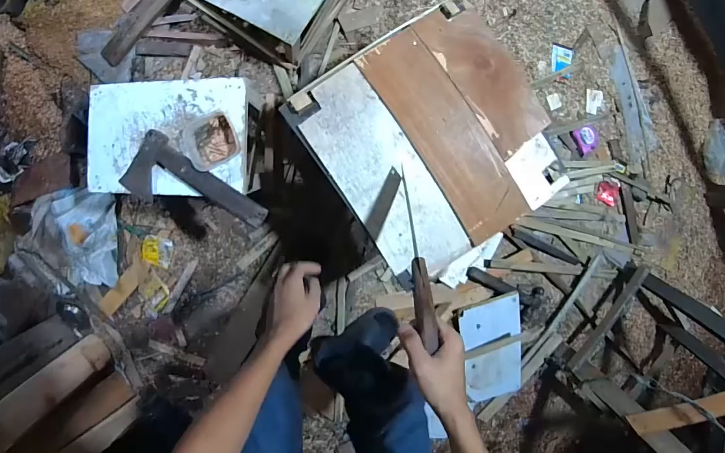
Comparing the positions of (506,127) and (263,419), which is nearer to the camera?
(263,419)

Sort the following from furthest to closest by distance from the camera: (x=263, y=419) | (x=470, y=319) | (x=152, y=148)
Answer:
(x=470, y=319), (x=152, y=148), (x=263, y=419)

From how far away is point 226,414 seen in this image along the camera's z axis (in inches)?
13.75

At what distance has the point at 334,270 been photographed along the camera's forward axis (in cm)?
109.6

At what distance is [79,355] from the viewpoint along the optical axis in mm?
951

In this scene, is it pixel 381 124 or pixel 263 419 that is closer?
pixel 263 419

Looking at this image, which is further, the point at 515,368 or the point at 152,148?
the point at 515,368

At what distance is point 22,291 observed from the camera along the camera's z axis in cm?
87.4

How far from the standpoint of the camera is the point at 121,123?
2.193 feet

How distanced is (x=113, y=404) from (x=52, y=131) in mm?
909

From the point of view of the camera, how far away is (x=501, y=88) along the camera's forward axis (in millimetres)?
671

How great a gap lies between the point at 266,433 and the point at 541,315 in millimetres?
918

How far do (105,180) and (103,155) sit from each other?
0.051 meters

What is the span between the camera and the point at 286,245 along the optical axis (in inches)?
44.33

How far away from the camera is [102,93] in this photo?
650 mm

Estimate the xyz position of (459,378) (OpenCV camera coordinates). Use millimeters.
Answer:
(111, 165, 411)

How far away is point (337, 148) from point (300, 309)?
29.1 cm

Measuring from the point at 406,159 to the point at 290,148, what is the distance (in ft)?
1.442

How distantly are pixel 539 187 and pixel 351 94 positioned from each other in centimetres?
38.5

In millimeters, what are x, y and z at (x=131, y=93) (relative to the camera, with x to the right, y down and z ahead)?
(-445, -261, 661)

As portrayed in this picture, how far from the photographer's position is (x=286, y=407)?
54.3cm

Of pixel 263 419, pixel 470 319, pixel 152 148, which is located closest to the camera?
pixel 263 419

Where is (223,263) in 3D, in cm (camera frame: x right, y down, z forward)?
(-38.6, 10.7, 107.6)
